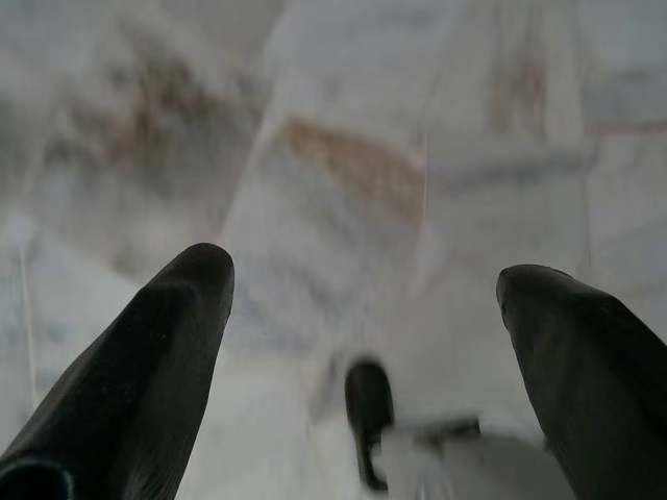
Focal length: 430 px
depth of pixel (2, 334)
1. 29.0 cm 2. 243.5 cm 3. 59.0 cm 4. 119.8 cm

3

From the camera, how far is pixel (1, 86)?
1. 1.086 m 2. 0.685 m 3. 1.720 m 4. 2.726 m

2

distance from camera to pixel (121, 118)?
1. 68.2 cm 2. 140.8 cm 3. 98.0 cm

1

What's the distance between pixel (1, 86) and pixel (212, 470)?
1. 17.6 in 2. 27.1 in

2

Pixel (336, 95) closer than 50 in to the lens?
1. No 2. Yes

2

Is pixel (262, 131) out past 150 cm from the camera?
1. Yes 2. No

2

